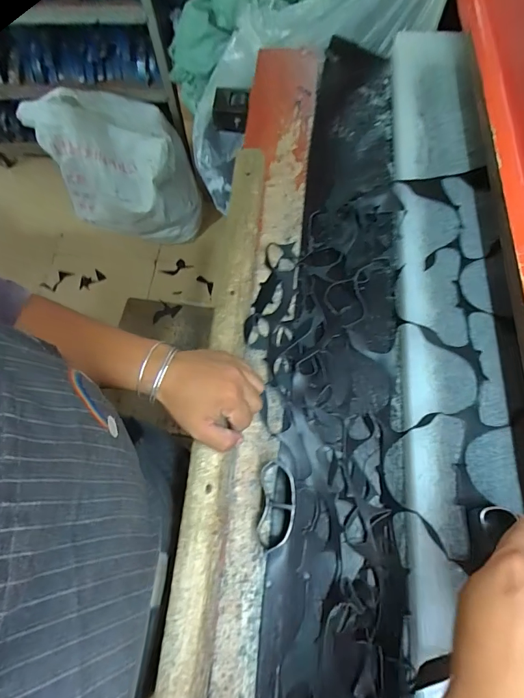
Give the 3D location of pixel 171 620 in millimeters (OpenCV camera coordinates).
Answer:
(-81, 244, 350)

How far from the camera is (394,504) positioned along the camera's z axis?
41.2 cm

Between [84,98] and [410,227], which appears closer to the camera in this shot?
[410,227]

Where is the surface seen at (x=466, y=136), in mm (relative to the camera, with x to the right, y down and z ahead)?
(301, -313, 572)

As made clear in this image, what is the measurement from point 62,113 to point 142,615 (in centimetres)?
148.2

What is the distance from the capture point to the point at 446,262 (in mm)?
504

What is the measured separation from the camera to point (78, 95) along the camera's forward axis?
4.215ft

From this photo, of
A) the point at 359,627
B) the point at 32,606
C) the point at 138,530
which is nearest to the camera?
the point at 32,606

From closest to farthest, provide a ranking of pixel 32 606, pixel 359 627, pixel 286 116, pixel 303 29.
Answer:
pixel 32 606
pixel 359 627
pixel 286 116
pixel 303 29

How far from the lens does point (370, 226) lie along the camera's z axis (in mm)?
566

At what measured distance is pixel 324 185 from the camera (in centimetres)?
59.1

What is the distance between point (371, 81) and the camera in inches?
26.32

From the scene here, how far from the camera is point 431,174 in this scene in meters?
0.57

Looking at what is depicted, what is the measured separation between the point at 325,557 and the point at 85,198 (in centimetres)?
148.7

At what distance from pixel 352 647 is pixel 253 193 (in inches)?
21.19

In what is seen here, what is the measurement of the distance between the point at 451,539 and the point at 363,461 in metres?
0.11

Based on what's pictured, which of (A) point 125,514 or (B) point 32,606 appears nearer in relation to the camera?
(B) point 32,606

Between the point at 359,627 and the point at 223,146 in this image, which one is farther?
the point at 223,146

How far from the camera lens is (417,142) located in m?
0.58

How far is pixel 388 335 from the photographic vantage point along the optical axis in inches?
20.07

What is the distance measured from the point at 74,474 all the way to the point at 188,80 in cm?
121.4

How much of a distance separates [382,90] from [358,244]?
33.9cm

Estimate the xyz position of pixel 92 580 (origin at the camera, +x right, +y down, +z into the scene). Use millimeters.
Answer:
(-96, 132, 221)
